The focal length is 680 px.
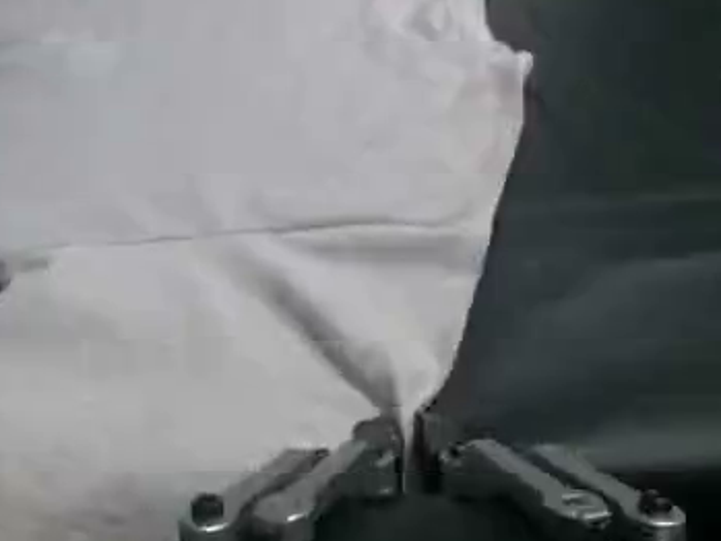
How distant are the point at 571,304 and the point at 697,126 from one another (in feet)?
0.494

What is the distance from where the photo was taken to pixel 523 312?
26.5 cm

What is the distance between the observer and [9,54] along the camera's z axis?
421mm

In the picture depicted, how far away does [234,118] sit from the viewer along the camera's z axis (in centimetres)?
35.1

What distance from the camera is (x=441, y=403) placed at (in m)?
0.224

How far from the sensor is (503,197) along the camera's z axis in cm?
31.7

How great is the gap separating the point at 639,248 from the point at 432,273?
0.099 metres

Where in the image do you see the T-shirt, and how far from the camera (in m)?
[166,147], 0.333 m

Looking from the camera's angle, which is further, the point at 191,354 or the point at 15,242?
the point at 15,242

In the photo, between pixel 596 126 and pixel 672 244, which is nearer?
pixel 672 244

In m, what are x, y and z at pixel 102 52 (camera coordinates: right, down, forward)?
(-0.159, -0.134, 0.417)

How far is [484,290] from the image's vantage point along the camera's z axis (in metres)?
0.269

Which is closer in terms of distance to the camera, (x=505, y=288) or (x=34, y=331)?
(x=34, y=331)

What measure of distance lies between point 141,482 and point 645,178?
10.13 inches

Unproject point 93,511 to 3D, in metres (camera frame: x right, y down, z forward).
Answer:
(-0.077, 0.070, 0.197)

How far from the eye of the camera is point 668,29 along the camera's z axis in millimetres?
421

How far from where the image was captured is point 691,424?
0.741ft

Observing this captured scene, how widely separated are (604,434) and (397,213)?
4.73 inches
